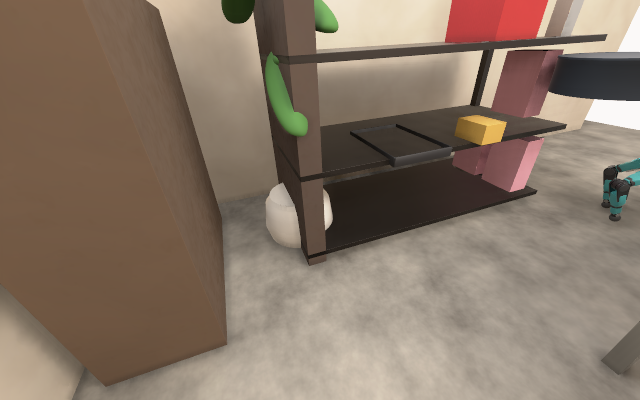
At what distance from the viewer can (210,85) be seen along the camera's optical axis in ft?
5.169

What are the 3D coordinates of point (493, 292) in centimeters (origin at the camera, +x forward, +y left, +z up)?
(117.2, -79.3, -42.3)

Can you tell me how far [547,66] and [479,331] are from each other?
4.641 feet

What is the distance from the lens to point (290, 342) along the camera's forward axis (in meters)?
1.020

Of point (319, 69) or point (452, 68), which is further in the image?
point (452, 68)

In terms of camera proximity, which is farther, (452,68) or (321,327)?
(452,68)

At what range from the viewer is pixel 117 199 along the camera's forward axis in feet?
2.072

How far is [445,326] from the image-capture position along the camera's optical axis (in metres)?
1.046

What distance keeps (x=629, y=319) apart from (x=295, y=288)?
1.383 m

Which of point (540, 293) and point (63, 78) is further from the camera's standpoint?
point (540, 293)

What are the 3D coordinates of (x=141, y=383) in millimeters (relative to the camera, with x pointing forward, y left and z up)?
(919, 640, -658)

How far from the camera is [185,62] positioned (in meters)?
1.480

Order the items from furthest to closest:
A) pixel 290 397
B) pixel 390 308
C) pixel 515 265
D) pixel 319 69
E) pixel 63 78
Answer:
pixel 319 69, pixel 515 265, pixel 390 308, pixel 290 397, pixel 63 78

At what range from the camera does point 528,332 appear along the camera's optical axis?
1008 mm

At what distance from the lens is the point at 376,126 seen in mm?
1672

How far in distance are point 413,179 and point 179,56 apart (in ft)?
5.694

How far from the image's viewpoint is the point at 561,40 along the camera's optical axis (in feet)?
3.968

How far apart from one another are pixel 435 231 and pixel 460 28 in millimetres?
1074

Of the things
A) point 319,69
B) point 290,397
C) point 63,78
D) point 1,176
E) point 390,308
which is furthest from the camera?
point 319,69

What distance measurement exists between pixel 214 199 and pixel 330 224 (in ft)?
2.462

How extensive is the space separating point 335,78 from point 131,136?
4.979 feet

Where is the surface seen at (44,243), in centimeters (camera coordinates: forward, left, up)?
(62.4, 67.0, -10.6)

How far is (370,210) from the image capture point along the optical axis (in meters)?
1.645
